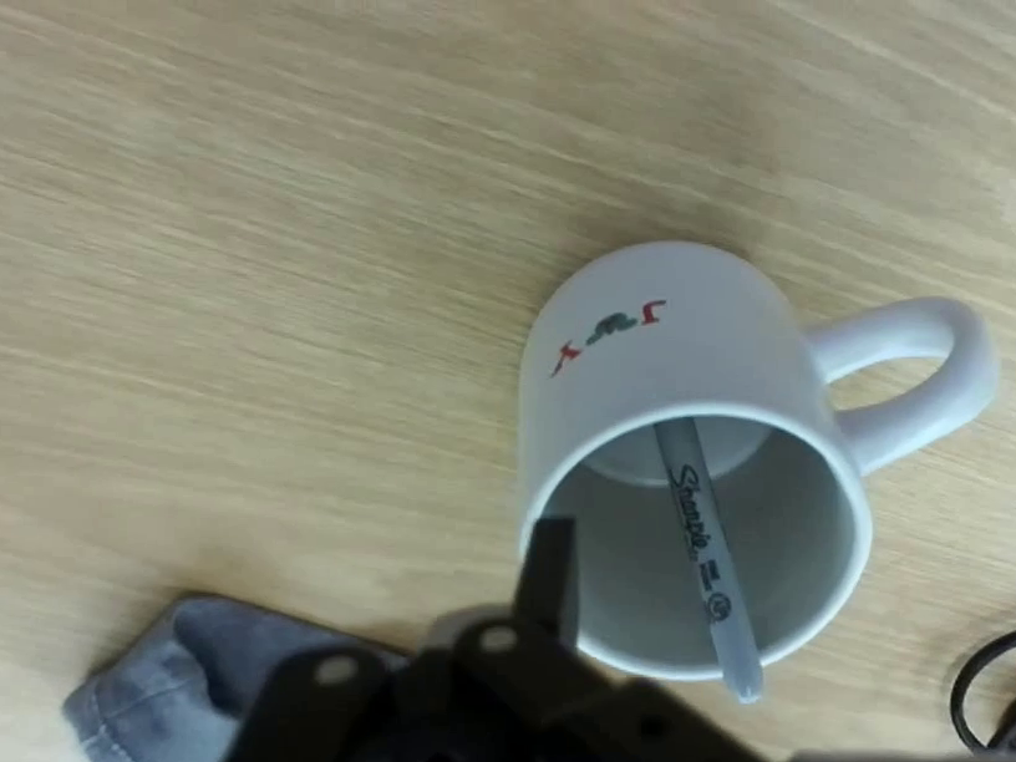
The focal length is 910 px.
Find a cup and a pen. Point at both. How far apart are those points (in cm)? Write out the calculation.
Cup: at (700, 329), depth: about 23.9 cm
Pen: at (707, 567), depth: about 25.2 cm
Offset in the image plane: about 6.4 cm
Depth offset = 25.2 - 23.9 = 1.3 cm
Straight-line distance = sqrt(offset in the image plane^2 + depth offset^2) = sqrt(6.4^2 + 1.3^2) = 6.5 cm
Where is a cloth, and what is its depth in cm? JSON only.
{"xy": [201, 692], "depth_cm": 34.2}
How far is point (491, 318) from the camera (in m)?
0.31
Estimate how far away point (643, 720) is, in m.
0.09
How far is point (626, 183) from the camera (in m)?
0.29
